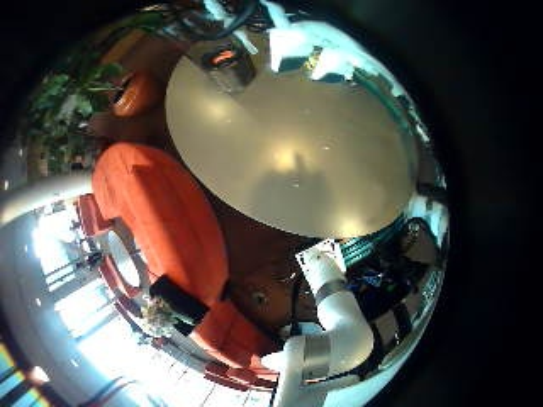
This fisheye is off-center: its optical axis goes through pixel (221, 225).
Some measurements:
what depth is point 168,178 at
32.0 inches
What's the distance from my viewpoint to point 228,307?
51.5 inches
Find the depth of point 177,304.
24.7 inches
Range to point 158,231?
25.7 inches
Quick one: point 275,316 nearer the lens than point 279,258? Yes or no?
no
